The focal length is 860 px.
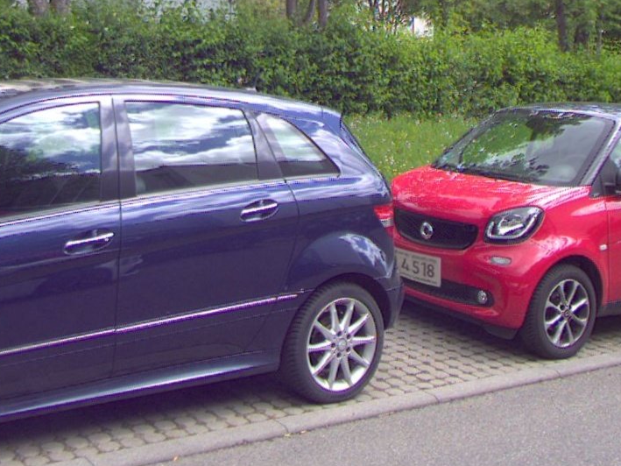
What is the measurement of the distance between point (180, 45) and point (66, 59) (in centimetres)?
170

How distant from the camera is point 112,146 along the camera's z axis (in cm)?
388

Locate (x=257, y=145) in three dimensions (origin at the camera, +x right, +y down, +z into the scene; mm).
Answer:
(-264, -410, 4230)

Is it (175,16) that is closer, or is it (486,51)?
(175,16)

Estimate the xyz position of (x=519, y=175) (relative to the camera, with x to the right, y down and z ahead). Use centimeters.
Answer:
(136, -38, 589)

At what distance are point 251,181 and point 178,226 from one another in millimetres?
460

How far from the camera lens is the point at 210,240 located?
4.08 meters

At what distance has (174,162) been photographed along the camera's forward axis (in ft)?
17.4

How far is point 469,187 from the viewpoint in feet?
19.4

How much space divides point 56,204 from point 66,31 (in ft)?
23.2

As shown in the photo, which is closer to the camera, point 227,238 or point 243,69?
point 227,238

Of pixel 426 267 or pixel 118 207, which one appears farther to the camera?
pixel 426 267

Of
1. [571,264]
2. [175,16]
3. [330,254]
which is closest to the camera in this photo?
[330,254]

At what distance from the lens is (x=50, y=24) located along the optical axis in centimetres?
991

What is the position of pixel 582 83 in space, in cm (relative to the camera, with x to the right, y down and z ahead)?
(544, -293, 1800)

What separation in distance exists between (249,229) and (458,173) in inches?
95.2

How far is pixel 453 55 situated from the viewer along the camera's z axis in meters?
15.3

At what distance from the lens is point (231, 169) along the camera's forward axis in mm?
4681

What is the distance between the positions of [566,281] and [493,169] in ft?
2.85

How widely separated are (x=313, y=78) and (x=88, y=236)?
9.80 metres

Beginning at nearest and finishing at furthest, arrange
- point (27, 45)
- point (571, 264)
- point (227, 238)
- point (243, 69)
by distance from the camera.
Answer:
point (227, 238)
point (571, 264)
point (27, 45)
point (243, 69)

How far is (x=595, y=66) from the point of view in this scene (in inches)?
719

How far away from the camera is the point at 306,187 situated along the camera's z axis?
446 cm
